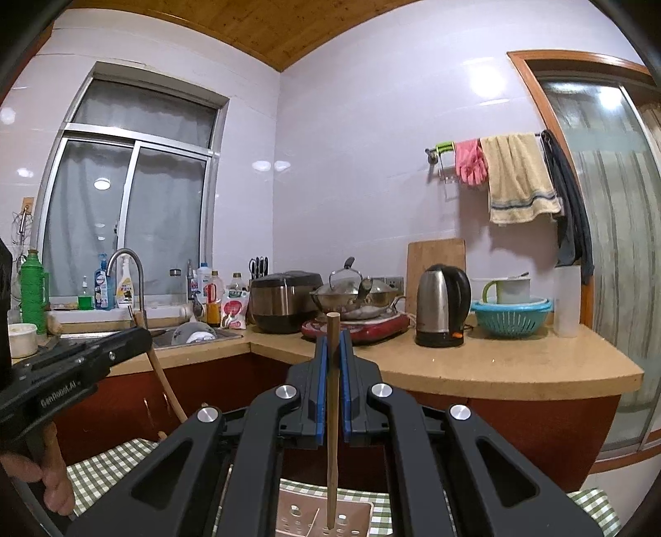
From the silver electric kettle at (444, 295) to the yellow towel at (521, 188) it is 53.9 cm.
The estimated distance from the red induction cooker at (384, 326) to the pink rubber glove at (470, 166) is 67.6 cm.
